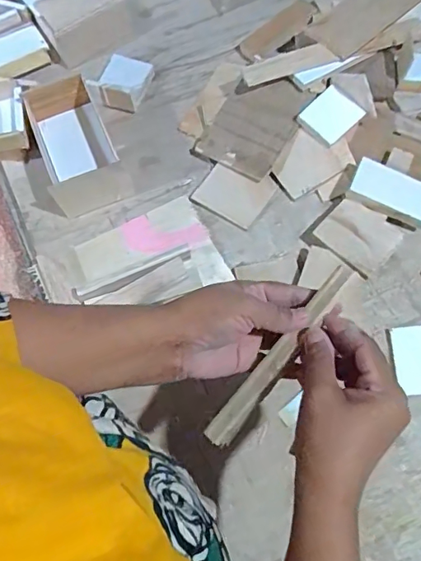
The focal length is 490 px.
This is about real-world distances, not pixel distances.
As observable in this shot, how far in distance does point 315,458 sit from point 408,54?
0.559 m

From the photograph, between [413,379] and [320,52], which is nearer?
[413,379]

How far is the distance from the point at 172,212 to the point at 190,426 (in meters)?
0.258

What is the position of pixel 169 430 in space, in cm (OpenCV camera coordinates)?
(-4.4, 16.0, 52.5)

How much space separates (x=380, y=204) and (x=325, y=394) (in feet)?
1.064

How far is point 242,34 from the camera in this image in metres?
0.713

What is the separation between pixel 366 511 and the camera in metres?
0.486

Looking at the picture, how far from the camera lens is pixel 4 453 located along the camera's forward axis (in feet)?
0.714

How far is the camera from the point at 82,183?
57.1cm

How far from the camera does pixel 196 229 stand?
0.597 metres

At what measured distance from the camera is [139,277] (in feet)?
1.819

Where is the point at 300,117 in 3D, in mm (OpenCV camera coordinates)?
(114, -207, 612)

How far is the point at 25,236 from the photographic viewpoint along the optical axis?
2.018 feet

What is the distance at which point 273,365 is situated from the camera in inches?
15.15

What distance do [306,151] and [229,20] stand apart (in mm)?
276

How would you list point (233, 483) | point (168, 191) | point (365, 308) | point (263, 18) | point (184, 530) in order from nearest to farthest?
point (184, 530)
point (233, 483)
point (365, 308)
point (168, 191)
point (263, 18)

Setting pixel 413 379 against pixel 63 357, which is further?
pixel 413 379

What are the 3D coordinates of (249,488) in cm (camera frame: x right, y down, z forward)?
(3.9, 20.9, 49.3)

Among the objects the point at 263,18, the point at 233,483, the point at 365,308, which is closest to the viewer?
the point at 233,483

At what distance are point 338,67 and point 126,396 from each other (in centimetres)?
49.0

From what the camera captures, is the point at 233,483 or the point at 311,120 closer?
the point at 233,483

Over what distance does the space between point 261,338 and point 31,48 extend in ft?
1.961

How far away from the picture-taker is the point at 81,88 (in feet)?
2.028
